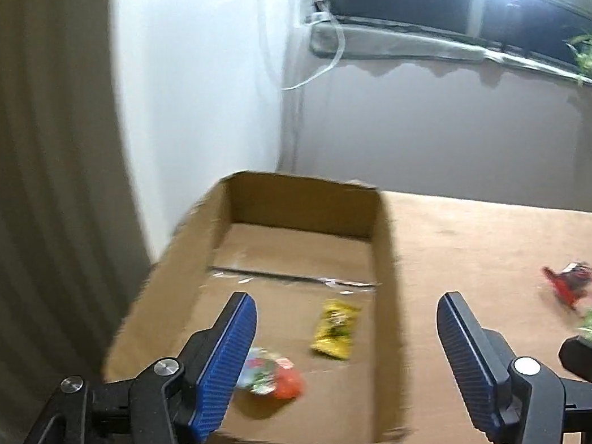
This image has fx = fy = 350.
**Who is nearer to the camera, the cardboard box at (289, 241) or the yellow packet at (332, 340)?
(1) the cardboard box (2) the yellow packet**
2

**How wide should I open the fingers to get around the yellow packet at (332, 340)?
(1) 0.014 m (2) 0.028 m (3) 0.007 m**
2

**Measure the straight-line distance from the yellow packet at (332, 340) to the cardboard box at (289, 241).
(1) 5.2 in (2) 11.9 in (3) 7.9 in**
1

